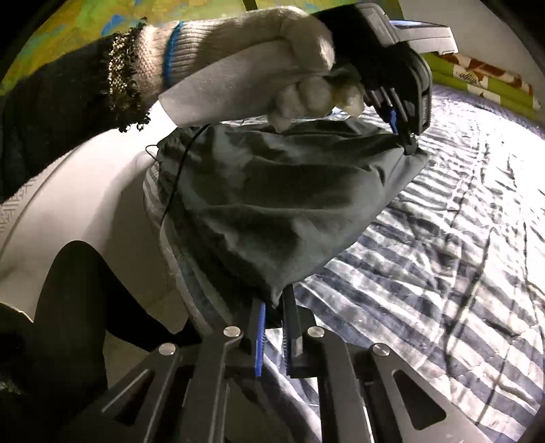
Between the spot at pixel <137, 133> and the spot at pixel <358, 99>, what's closest to the camera?
A: the spot at pixel <137, 133> B: the spot at pixel <358, 99>
=> B
Quick one: depth of the spot at pixel <158, 137>?
A: 40.3 in B: 21.3 in
=> B
How far is it from the spot at pixel <314, 365> over to the spot at pixel <358, 99>?
A: 26.9 in B: 6.9 in C: 13.6 in D: 3.5 in
=> B
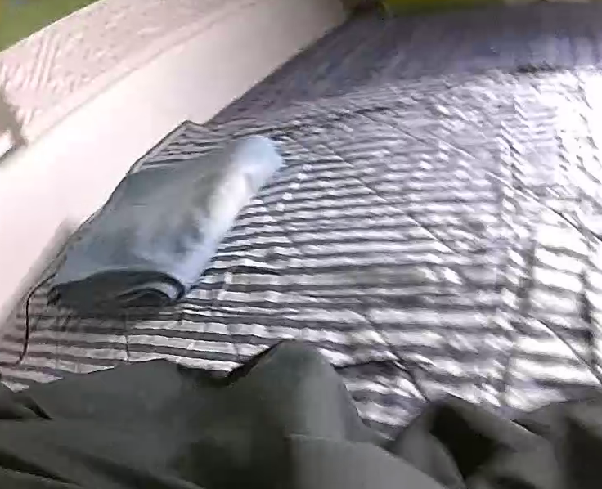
Between the spot at pixel <272, 101> and the spot at pixel <328, 283>, what's closest to the camera?
A: the spot at pixel <272, 101> B: the spot at pixel <328, 283>
=> B
Quick one: depth of the spot at pixel <208, 114>?
A: 26.7 in B: 45.3 in
=> B
How far is it from the spot at pixel <132, 312> over to the spot at pixel <487, 142>?
A: 3.3 in B: 10.0 in C: 5.7 in D: 17.4 in
=> D
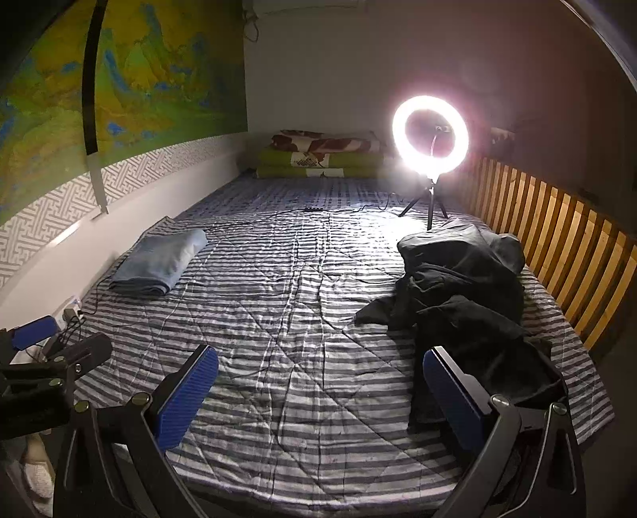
Between the spot at pixel <352, 68> and the spot at pixel <520, 264>, what's closest to the camera?
A: the spot at pixel <520, 264> B: the spot at pixel <352, 68>
=> A
Quick one: depth of the spot at pixel <200, 409>?
A: 24.7 in B: 11.7 in
=> B
How far is it from the spot at pixel <262, 322> over to the spot at pixel <137, 365>?
A: 21.8 in B: 15.4 in C: 10.8 in
=> C
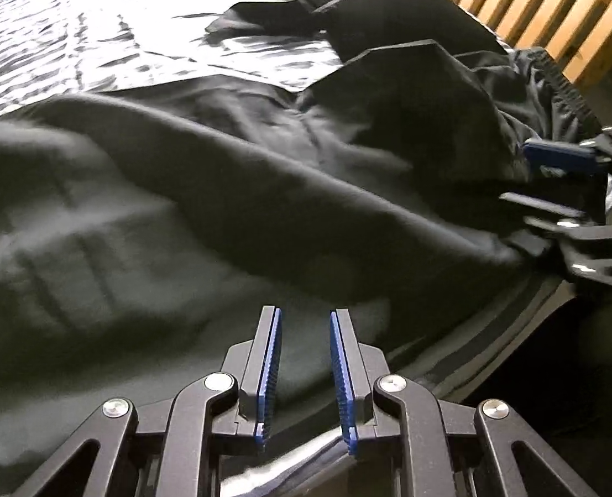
Between the spot at pixel <381, 445> and the spot at pixel <126, 137>, what's closest to the camera?
A: the spot at pixel <381, 445> B: the spot at pixel <126, 137>
=> A
Quick one: depth of the spot at pixel <48, 192>?
A: 2.8 in B: 6.2 in C: 4.2 in D: 9.1 in
=> B
How far is it from the spot at pixel <136, 118> over to the spot at pixel <381, 445>?
A: 17.5 in B: 11.8 in C: 8.0 in
=> C
